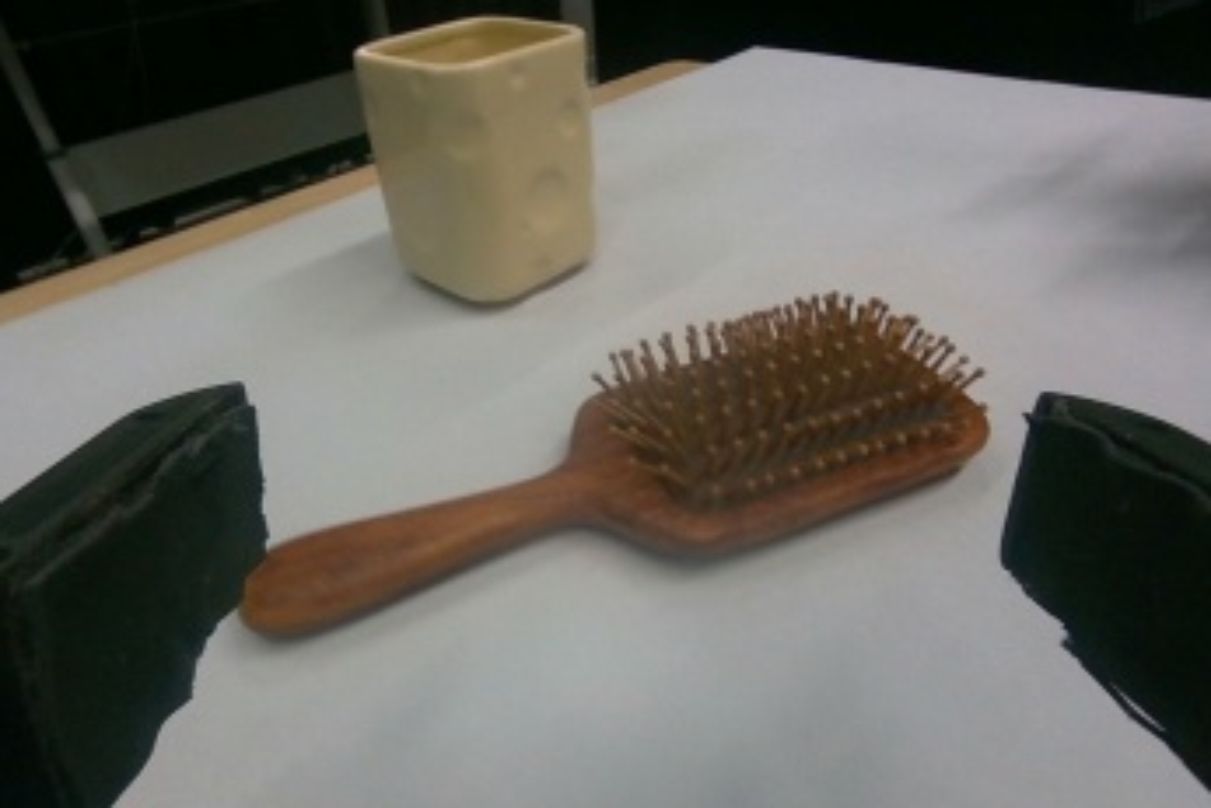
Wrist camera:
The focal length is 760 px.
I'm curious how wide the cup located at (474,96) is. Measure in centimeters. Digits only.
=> 9.8
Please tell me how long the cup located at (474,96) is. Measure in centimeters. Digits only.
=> 13.7
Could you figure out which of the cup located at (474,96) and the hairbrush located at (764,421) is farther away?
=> cup
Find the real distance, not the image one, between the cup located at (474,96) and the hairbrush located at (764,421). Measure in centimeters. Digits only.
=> 17.2
